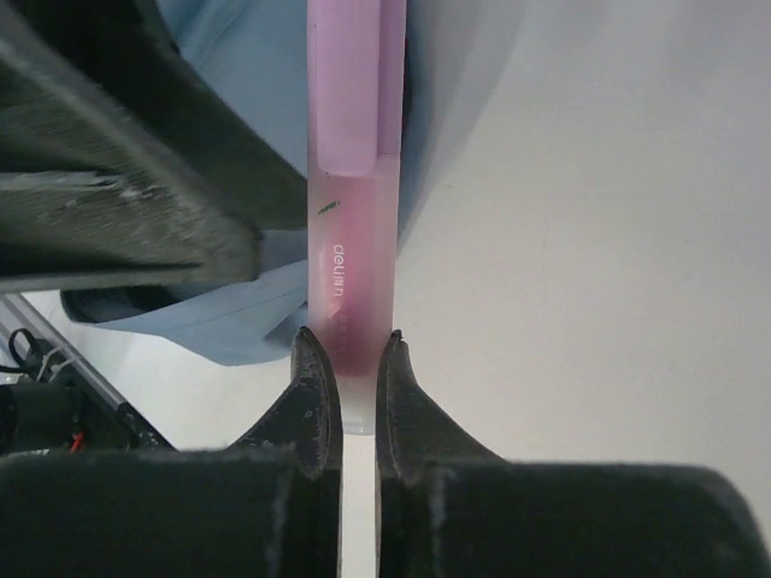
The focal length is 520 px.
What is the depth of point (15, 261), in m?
0.11
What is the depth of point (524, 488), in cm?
3.2
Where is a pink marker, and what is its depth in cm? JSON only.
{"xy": [354, 27], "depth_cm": 11.4}
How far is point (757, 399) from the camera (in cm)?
23.4
